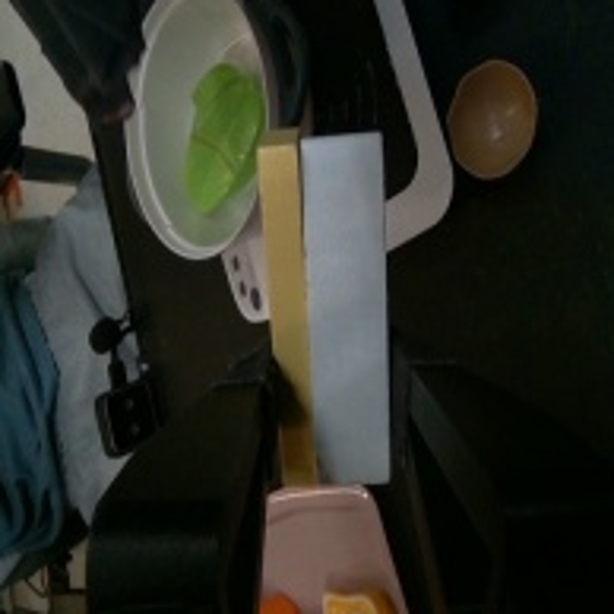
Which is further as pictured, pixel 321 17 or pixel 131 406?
pixel 131 406

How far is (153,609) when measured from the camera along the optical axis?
0.071 metres

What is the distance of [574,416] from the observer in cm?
26.5

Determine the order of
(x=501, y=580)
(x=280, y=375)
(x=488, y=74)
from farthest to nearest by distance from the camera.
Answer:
(x=488, y=74) > (x=280, y=375) > (x=501, y=580)

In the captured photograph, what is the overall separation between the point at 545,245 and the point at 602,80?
6.5cm

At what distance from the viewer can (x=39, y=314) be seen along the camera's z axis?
665 mm

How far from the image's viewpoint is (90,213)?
1.973 ft

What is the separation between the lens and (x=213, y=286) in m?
0.387

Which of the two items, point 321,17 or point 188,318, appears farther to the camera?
point 188,318

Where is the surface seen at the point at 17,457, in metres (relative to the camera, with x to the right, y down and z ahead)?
(-0.383, 0.149, 0.650)

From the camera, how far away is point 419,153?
265 mm

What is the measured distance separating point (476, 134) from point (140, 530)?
0.784 ft

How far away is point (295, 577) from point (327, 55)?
297 millimetres

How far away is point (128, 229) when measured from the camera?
443 mm

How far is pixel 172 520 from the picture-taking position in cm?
7.2

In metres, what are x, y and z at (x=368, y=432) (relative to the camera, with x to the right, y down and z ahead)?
(0.016, 0.024, 0.129)

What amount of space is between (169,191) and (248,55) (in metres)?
0.080

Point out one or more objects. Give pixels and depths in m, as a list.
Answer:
- slab (327, 292): 0.122 m
- egg (492, 121): 0.256 m
